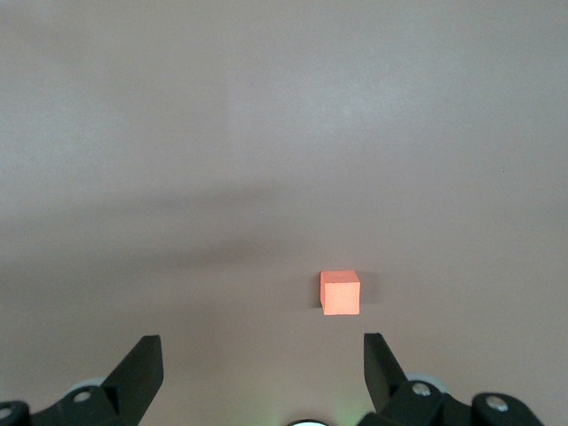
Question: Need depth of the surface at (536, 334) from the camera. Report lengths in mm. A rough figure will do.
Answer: I'd estimate 676 millimetres.

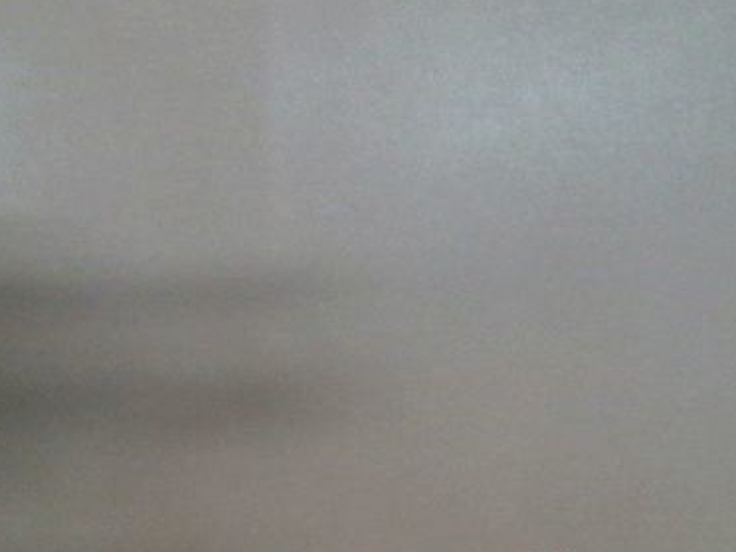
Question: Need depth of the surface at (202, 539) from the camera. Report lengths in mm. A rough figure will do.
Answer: I'd estimate 647 millimetres.

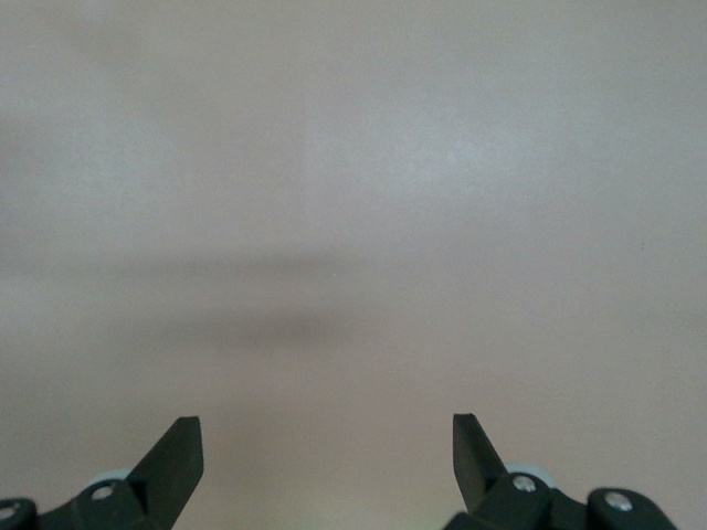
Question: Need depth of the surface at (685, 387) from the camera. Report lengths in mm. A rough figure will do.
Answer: I'd estimate 629 millimetres.

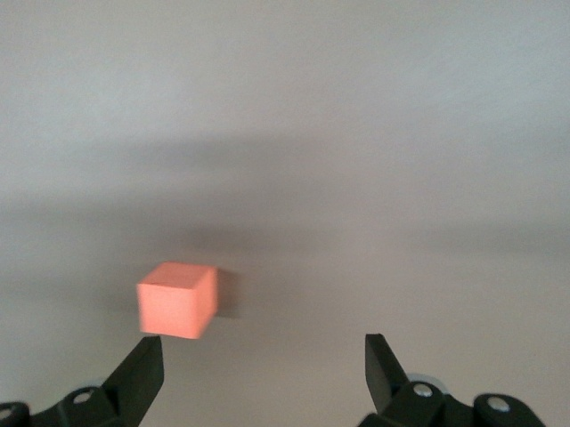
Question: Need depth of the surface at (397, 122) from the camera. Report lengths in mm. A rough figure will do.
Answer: I'd estimate 330 millimetres.

